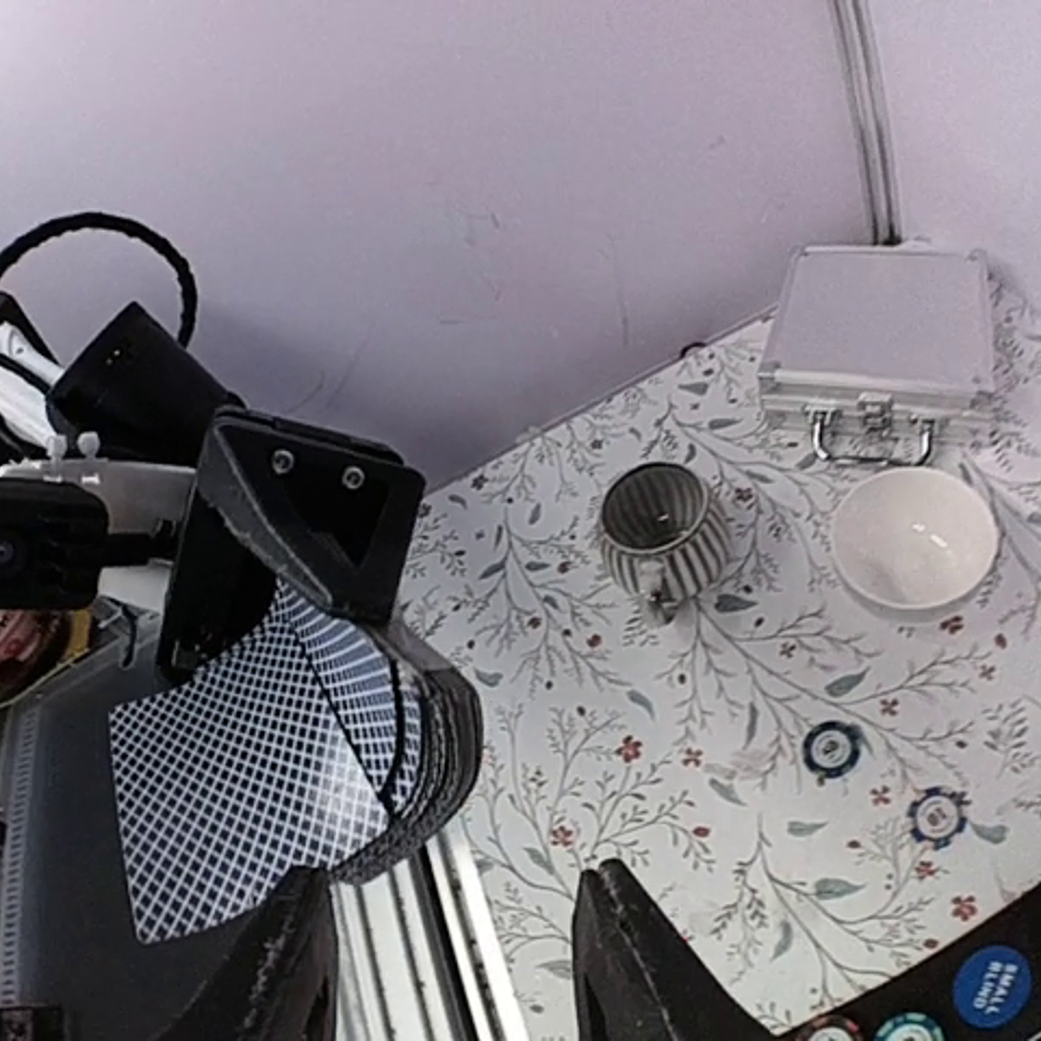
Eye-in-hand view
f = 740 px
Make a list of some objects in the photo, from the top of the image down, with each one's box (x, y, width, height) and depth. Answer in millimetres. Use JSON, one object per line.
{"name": "silver metal case", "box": [759, 247, 236, 217], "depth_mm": 528}
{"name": "striped mug", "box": [599, 462, 132, 163], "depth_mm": 559}
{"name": "white bowl", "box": [831, 468, 169, 148], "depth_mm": 460}
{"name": "poker chip", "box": [802, 720, 61, 63], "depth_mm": 419}
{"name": "poker chip", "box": [909, 787, 58, 63], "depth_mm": 356}
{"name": "poker chip", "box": [952, 946, 82, 84], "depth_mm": 272}

